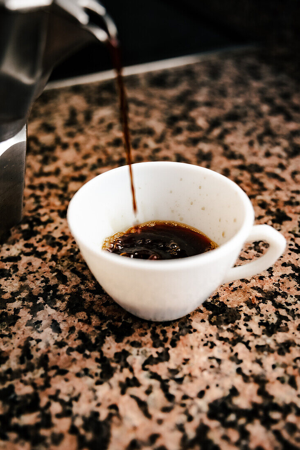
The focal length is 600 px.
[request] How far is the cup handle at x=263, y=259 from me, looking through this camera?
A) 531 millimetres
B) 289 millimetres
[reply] B
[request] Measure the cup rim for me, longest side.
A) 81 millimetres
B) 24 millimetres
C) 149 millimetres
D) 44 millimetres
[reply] A
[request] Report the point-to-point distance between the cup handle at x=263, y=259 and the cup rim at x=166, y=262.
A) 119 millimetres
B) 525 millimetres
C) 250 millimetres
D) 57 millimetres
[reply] D
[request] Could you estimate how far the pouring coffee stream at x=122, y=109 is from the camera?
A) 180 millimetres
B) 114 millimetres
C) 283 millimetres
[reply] C
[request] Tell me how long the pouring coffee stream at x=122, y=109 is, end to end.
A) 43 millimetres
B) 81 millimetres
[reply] B
